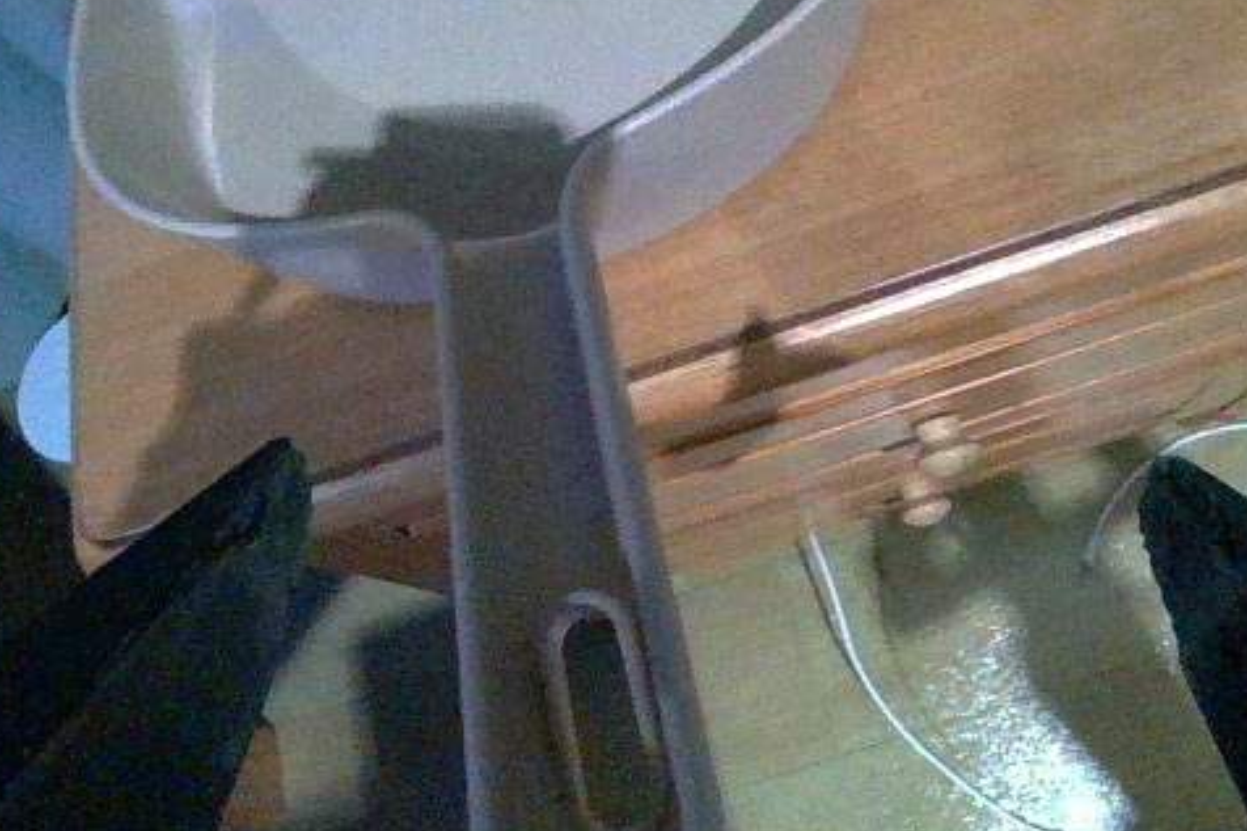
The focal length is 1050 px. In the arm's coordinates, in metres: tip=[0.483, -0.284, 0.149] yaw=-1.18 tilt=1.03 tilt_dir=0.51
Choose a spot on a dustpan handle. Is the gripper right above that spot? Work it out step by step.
Dustpan handle: at (559, 559)
Going straight down, the gripper lands at: (823, 773)
Error right in the picture ≈ -0.030 m
Error up in the picture ≈ 0.006 m
Picture right, in the arm's axes = (cos(yaw), sin(yaw)) = (cos(-1.18), sin(-1.18)) = (0.381, -0.925)
Picture up, in the arm's axes = (-sin(yaw), cos(yaw)) = (0.925, 0.381)
Move = error right * picture right + error up * picture up = -0.030 * (0.381, -0.925) + 0.006 * (0.925, 0.381) = (-0.006, 0.030) m
Goal = tip + move = (0.483, -0.284) + (-0.006, 0.030) = (0.477, -0.254) m
Distance to move = sqrt((-0.006)^2 + 0.030^2) = 0.031 m
Lined up (within 0.02 m)? 0.031 >= 0.02, so no
